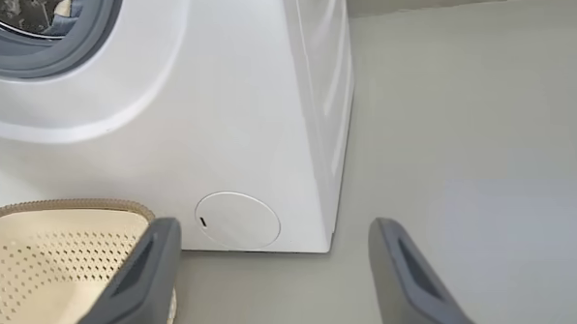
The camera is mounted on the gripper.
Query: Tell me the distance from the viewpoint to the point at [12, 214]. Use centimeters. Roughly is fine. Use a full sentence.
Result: From where the picture was taken, the point at [12, 214] is about 58 cm away.
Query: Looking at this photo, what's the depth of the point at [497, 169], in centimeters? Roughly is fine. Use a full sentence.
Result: The point at [497, 169] has a depth from the camera of 64 cm.
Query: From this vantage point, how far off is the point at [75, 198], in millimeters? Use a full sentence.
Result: From where the picture was taken, the point at [75, 198] is about 583 mm away.
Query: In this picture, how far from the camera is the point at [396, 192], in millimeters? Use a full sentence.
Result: Measured from the camera, the point at [396, 192] is 643 mm away.
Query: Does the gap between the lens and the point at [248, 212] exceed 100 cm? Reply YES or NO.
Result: NO
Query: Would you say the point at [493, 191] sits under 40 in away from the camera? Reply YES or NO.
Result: YES
